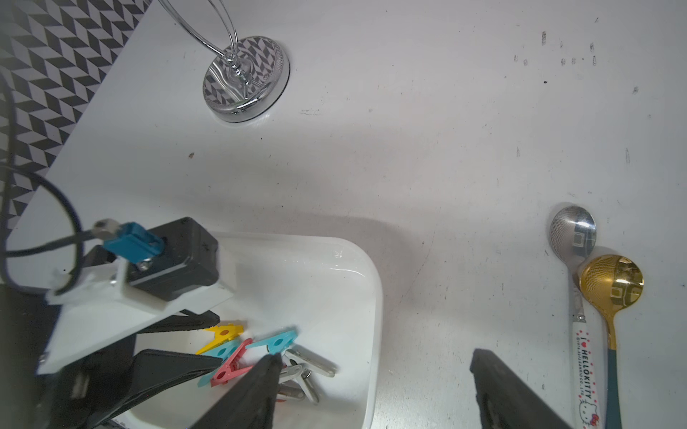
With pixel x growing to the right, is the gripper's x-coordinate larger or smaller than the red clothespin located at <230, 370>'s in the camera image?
larger

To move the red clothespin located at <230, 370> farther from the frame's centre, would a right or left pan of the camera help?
right

